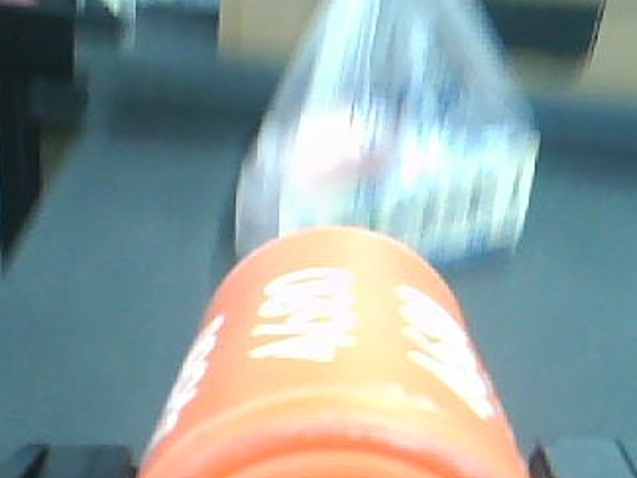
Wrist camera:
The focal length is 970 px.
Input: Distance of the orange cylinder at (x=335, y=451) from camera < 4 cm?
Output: no
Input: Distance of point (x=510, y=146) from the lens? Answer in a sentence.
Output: The depth at point (x=510, y=146) is 75.3 cm.
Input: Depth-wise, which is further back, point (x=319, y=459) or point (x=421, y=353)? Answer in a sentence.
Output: For point (x=319, y=459) versus point (x=421, y=353), the deeper object is point (x=421, y=353).
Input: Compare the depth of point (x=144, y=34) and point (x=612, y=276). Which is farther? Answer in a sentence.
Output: When point (x=144, y=34) and point (x=612, y=276) are compared by camera distance, the farther is point (x=144, y=34).
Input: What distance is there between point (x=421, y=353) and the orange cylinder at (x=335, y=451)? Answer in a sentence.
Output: Taking depth into account, point (x=421, y=353) and the orange cylinder at (x=335, y=451) are 2.3 cm apart.
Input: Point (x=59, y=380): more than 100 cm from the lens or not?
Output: no
